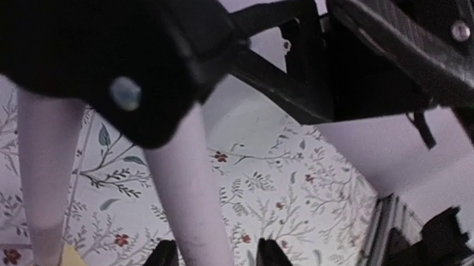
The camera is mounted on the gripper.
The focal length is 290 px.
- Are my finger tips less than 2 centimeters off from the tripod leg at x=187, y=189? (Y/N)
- N
